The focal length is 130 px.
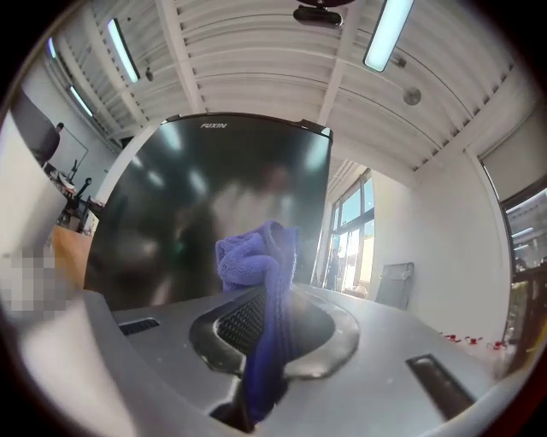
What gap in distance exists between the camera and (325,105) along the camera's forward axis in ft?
3.782

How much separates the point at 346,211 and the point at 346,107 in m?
4.372

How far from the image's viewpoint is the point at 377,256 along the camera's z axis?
7.435 feet

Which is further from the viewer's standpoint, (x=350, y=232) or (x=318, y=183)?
(x=350, y=232)

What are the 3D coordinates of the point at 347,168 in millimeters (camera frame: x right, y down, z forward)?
(2733, -2015, 4539)

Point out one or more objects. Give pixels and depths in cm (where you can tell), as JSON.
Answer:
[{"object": "cloth", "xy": [255, 255], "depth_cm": 10.1}, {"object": "dark door", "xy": [197, 197]}]

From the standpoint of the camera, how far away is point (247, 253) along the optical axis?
10.3cm

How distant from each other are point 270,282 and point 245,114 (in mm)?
265

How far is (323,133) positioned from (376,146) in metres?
2.238

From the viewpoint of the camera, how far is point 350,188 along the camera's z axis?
501.1 cm

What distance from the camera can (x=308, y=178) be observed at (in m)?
0.159

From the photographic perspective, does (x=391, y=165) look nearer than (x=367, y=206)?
Yes

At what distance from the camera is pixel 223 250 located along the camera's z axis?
0.362 feet

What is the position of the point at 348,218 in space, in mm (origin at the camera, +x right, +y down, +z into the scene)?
(2760, -63, 4711)

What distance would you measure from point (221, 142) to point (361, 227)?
4.602m

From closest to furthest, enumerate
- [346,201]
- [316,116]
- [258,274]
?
1. [258,274]
2. [316,116]
3. [346,201]

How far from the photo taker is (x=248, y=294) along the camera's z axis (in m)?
0.083

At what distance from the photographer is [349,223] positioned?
4503mm
